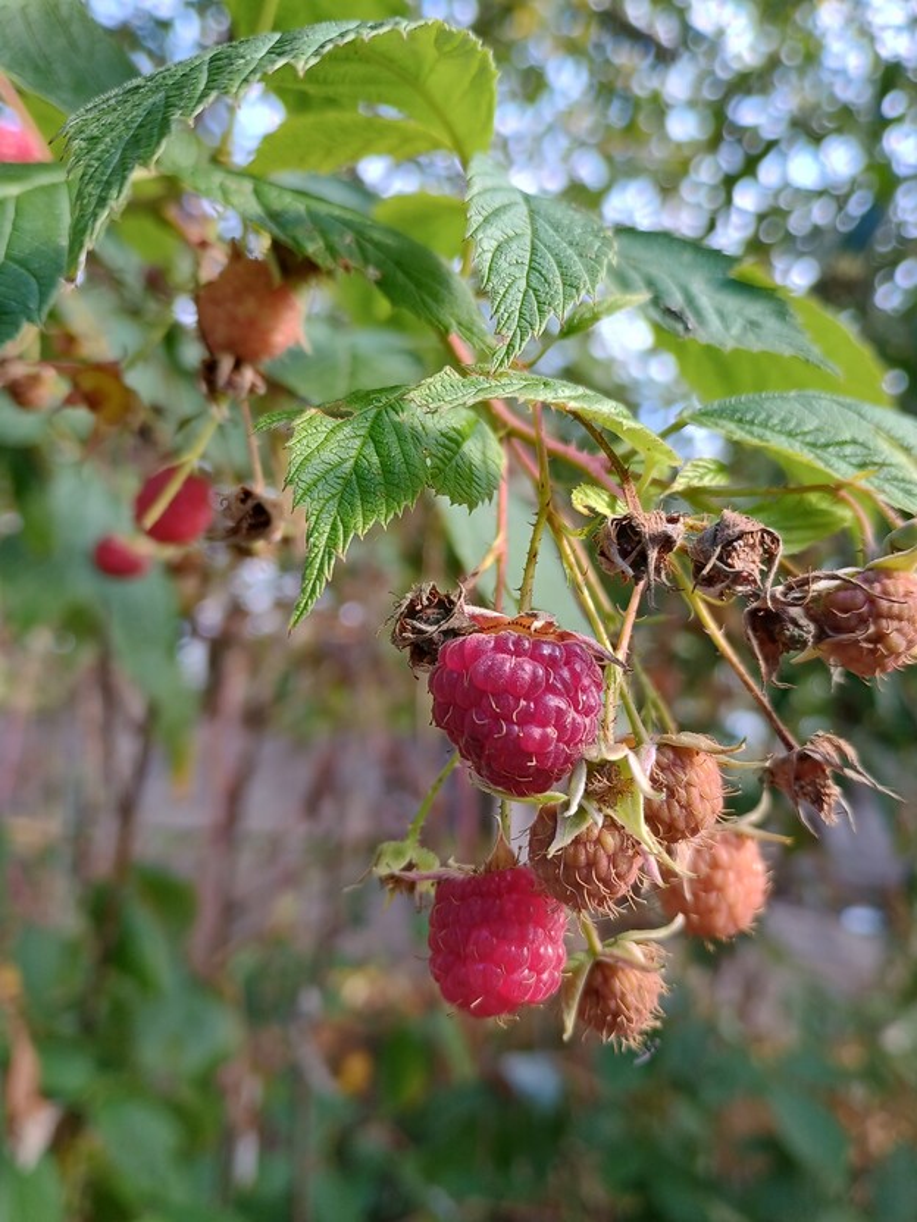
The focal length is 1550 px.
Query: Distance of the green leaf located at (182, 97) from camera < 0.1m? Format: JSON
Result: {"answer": false}
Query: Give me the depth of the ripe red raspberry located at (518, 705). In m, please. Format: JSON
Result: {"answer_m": 0.164}
